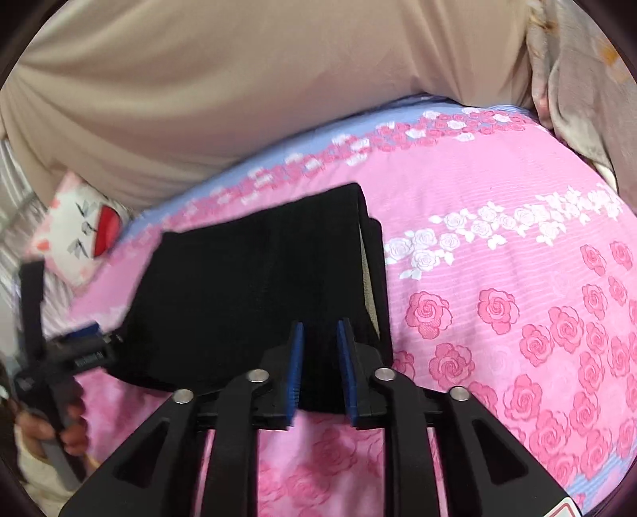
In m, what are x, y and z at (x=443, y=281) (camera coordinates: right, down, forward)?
(0.098, 0.012, 0.179)

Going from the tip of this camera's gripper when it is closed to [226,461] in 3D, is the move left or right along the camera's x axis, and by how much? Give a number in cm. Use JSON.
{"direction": "left", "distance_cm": 2.3}

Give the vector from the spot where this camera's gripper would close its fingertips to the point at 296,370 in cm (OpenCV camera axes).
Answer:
(-1.0, 0.1, -4.6)

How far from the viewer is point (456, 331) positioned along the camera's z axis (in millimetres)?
150

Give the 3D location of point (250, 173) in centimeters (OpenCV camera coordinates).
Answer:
(-15.0, -20.2, 49.0)

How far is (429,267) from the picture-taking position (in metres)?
0.191

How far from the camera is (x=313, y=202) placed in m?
0.215

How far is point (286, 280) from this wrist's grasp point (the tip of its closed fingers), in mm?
64

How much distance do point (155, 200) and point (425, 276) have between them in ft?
2.497

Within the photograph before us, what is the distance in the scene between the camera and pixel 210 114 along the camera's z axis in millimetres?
375

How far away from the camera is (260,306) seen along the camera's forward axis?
6.95 inches

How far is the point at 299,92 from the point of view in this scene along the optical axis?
367 millimetres

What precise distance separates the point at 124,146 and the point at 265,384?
2.234 feet

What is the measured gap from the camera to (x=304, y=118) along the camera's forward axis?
1.430ft

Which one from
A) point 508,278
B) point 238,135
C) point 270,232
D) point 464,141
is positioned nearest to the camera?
point 508,278

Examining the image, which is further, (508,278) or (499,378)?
(508,278)

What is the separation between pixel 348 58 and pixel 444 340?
0.446 m

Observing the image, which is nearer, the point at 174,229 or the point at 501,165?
the point at 501,165

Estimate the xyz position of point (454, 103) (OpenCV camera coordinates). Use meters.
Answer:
(0.287, -0.350, 0.384)

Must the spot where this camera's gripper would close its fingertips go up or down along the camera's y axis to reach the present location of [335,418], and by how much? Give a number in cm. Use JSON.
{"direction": "down", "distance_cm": 6.4}

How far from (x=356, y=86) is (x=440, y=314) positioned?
16.94 inches

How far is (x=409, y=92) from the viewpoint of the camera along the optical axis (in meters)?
0.398

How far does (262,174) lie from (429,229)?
362mm

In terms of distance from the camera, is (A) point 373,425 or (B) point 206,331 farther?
(B) point 206,331

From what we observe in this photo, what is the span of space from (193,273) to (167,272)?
0.050 m

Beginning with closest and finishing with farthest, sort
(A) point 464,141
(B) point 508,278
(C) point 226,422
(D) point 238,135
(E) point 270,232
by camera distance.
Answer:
(C) point 226,422, (B) point 508,278, (E) point 270,232, (A) point 464,141, (D) point 238,135

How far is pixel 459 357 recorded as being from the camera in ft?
0.450
